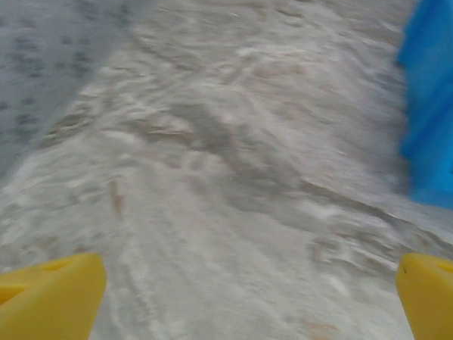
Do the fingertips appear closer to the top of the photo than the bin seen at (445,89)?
No.
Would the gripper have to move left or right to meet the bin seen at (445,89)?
Looks like right.
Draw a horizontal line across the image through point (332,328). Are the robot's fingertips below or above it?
In the image, the robot's fingertips are above point (332,328).
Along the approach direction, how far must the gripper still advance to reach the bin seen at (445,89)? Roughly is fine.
About 16 centimeters.
